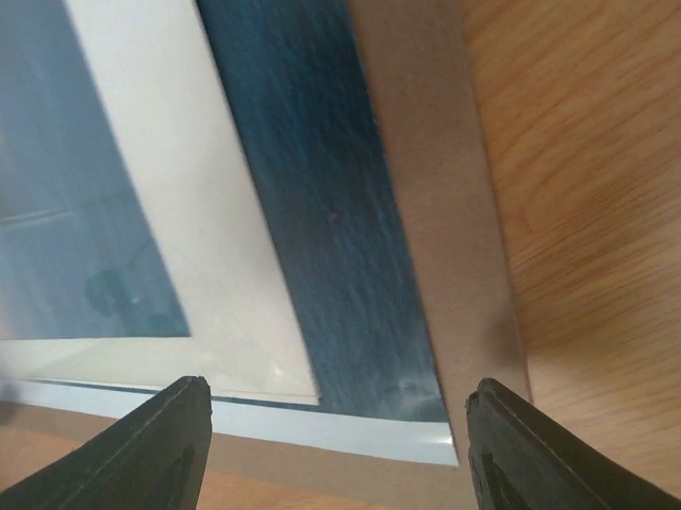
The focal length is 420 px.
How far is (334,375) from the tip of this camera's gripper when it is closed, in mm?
39

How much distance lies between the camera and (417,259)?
108 mm

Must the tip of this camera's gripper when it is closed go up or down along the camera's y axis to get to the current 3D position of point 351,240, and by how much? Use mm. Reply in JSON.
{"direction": "up", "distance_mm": 37}

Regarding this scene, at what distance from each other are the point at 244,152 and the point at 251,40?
30 millimetres

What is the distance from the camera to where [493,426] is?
0.08 meters

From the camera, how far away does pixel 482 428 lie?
8.9cm

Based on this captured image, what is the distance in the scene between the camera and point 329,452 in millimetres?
147

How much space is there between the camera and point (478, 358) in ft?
0.36

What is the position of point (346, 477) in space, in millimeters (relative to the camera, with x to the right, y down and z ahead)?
(3, 80, 147)

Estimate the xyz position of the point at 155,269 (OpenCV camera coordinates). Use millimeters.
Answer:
(-69, 7, 158)

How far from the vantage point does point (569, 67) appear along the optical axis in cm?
8.0

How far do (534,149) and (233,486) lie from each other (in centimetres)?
18.0

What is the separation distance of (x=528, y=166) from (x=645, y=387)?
56 mm

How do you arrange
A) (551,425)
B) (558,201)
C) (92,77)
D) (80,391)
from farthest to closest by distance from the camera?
(80,391), (92,77), (558,201), (551,425)

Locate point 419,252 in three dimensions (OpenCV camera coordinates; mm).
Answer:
(21, 0, 107)

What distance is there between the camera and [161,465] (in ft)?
0.24

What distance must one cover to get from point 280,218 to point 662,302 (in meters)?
0.10

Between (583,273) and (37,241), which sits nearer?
(583,273)

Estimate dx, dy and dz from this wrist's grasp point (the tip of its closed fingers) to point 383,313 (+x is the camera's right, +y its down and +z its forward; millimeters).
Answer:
(12, -16, 23)

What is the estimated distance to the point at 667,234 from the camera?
0.08 metres

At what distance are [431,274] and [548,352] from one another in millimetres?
33

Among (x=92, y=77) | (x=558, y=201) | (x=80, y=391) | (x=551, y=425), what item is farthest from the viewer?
(x=80, y=391)

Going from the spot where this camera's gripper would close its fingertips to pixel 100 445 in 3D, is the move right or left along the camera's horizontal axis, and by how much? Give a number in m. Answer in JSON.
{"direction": "left", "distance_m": 0.036}

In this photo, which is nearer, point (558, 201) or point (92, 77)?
point (558, 201)

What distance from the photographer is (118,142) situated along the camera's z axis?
0.14 m

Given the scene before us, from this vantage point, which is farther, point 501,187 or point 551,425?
point 501,187

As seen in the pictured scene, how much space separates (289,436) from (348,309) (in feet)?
0.21
